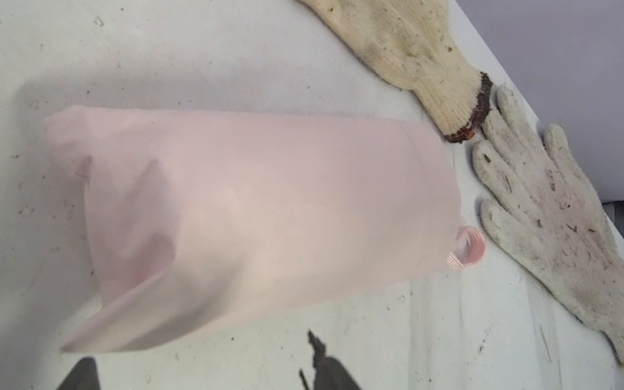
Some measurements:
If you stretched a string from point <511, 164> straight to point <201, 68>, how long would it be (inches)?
~9.9 in.
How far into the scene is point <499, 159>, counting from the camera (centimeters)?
~33.0 cm.
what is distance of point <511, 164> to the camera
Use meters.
~0.340 m.
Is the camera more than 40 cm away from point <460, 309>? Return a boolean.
False
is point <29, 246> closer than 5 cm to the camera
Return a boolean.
False
